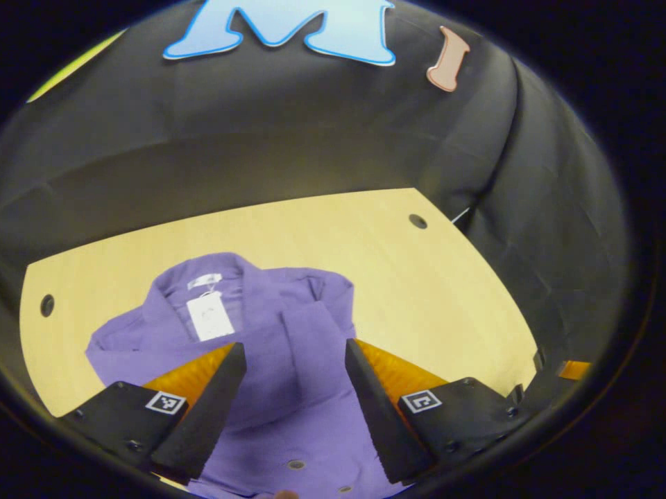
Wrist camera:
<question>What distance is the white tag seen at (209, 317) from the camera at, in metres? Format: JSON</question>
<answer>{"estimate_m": 0.262}</answer>
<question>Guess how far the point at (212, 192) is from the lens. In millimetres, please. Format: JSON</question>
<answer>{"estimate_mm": 369}</answer>
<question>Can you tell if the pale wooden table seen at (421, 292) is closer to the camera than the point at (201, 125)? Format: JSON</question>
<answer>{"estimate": false}</answer>
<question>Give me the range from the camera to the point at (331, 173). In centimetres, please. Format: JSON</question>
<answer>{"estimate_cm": 46.7}</answer>
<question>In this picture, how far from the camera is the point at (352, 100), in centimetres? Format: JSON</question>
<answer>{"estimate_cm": 31.2}</answer>
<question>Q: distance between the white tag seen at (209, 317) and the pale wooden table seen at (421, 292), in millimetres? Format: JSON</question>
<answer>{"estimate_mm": 379}</answer>
